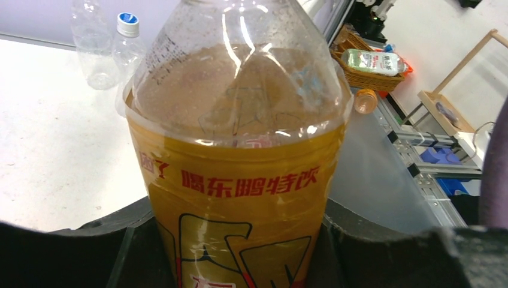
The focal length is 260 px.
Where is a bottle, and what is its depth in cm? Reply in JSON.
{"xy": [238, 103], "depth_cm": 5.8}
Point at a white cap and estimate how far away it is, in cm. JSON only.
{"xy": [127, 21], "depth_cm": 39.0}
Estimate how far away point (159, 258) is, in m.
0.09
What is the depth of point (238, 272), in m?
0.08
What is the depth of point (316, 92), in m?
0.06
